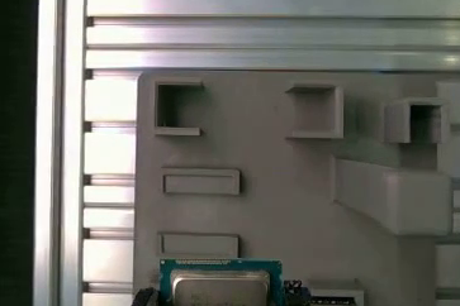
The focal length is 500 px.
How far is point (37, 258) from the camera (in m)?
0.374
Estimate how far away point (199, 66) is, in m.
0.377
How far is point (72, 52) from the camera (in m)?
0.379
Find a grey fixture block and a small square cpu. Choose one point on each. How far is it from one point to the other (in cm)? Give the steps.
Grey fixture block: pixel (409, 201), depth ≈ 22.3 cm
Small square cpu: pixel (223, 302), depth ≈ 14.2 cm
Gap across the image ≈ 9.0 cm
Depth gap = 22.3 - 14.2 = 8.1 cm
Straight-line distance = √(gap across the image² + depth gap²) = √(9.0² + 8.1²) = 12.1 cm
